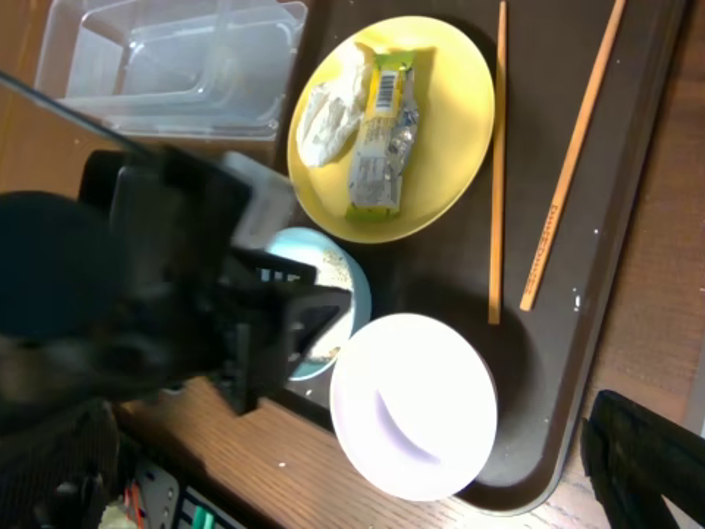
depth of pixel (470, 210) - 14in
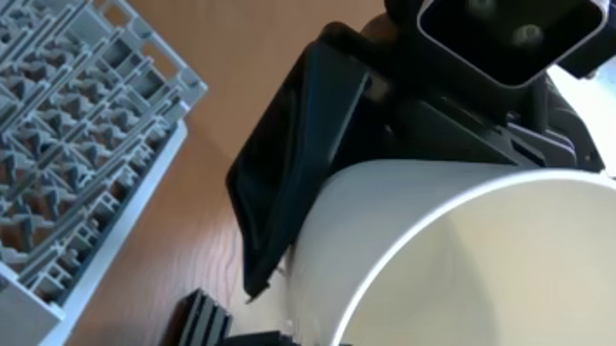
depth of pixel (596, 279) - 4in
